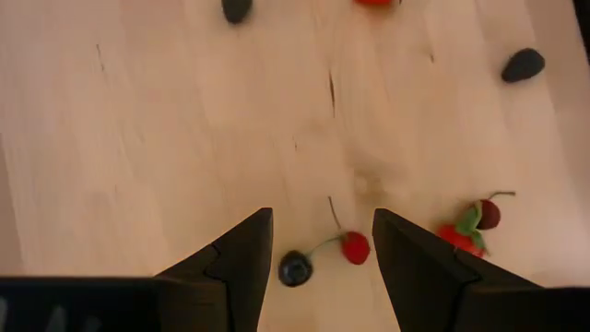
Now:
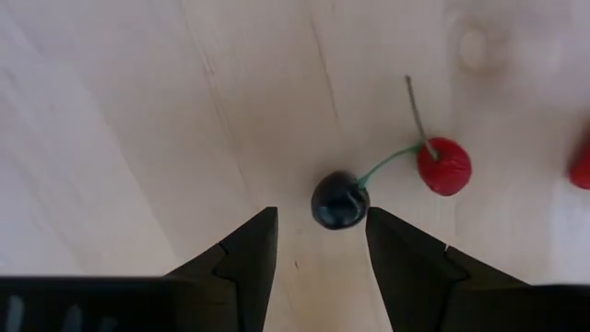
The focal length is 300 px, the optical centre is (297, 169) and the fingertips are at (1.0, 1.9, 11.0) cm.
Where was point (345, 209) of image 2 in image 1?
[298, 272]
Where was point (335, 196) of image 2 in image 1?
[292, 264]
